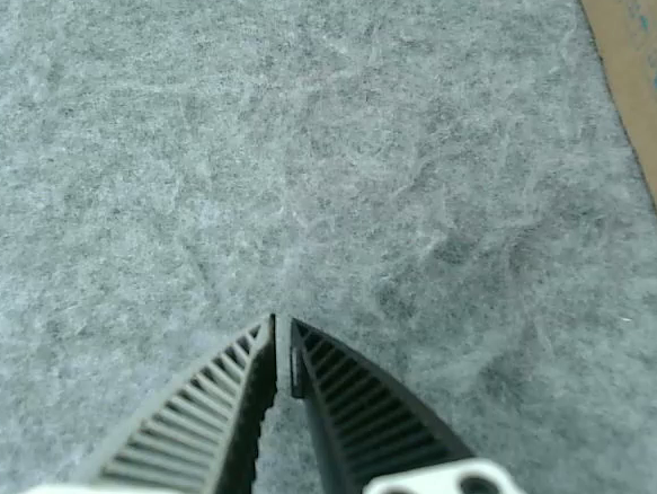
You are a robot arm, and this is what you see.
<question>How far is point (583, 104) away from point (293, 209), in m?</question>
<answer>0.111 meters</answer>
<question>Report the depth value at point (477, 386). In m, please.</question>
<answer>0.150 meters</answer>
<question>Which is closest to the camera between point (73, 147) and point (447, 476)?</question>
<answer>Point (447, 476)</answer>
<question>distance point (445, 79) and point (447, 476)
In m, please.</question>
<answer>0.150 meters</answer>
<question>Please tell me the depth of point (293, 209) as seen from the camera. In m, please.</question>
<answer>0.172 meters</answer>
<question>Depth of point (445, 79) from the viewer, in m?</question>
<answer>0.188 meters</answer>
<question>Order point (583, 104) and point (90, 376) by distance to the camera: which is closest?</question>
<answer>Point (90, 376)</answer>
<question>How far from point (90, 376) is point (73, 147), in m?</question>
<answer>0.083 meters</answer>
